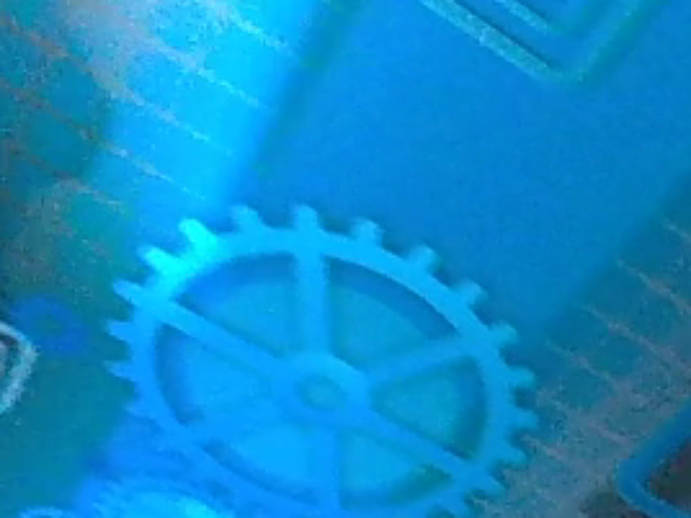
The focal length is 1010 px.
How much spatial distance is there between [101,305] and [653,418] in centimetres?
36.3

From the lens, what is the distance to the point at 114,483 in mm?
784

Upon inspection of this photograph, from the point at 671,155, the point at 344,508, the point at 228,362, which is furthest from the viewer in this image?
the point at 344,508

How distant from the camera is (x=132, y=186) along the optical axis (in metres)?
0.62

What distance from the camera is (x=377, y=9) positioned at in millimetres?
519

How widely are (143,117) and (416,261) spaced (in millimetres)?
171

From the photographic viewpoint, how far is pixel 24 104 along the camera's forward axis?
0.60 meters

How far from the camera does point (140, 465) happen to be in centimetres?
76.6

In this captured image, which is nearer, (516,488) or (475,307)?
(475,307)

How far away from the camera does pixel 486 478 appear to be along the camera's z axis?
693 mm

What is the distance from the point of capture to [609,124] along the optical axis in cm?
52.1

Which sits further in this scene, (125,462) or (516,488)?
(125,462)

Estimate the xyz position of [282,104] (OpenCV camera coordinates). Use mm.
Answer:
(-32, -82, 564)

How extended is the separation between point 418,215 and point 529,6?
5.48 inches

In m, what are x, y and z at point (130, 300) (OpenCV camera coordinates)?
(-0.134, 0.028, 0.672)

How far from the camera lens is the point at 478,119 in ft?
1.77

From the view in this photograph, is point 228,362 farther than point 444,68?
Yes

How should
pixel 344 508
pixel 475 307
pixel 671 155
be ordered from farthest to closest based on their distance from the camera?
pixel 344 508 → pixel 475 307 → pixel 671 155

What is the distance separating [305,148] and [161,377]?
0.717 feet

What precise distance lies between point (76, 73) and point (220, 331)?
18.2cm

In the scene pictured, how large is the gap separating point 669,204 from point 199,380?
1.105 ft

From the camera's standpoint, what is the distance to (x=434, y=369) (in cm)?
64.8

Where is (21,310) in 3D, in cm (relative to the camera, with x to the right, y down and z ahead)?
(-20.8, 3.5, 69.9)
